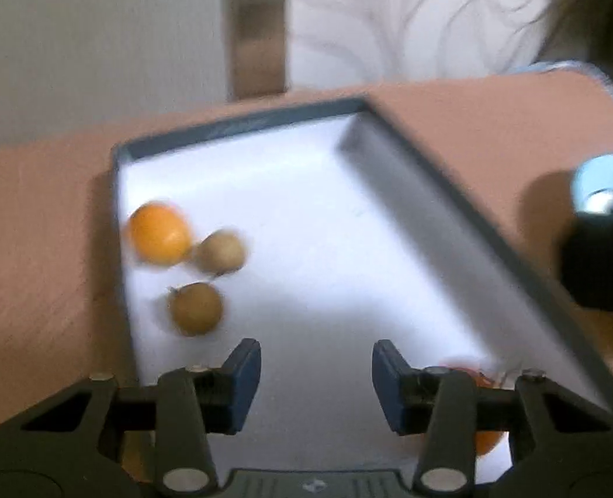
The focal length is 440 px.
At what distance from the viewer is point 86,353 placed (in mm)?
189

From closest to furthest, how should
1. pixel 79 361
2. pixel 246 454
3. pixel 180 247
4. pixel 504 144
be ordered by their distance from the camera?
pixel 246 454, pixel 79 361, pixel 180 247, pixel 504 144

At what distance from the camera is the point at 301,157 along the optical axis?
0.295 metres

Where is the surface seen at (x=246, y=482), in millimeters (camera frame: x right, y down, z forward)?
(-9, 34, 58)

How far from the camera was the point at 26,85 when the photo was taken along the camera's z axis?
12.99 inches

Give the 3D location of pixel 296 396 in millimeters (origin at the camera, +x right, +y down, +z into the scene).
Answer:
(-4, 63, 179)

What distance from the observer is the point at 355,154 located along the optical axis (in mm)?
302

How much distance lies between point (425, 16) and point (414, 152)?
1.099 ft

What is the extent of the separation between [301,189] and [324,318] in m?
0.099

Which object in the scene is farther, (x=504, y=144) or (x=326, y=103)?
(x=504, y=144)

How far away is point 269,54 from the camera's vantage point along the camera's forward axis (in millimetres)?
393

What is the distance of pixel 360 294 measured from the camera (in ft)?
0.717

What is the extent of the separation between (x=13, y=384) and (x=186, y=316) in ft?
0.329

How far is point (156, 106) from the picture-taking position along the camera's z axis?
1.310 ft

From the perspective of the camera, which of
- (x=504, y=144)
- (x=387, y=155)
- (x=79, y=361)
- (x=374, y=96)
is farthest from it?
(x=374, y=96)

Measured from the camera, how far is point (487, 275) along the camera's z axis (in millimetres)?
208

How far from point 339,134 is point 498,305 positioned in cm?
16.2

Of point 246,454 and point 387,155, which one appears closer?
point 246,454

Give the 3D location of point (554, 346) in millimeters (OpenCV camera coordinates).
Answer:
(111, 44, 170)

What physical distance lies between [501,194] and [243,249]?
18.3 centimetres

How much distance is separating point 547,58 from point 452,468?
2.288 feet

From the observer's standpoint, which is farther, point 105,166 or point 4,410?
point 105,166

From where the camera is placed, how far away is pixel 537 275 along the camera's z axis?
0.178 meters
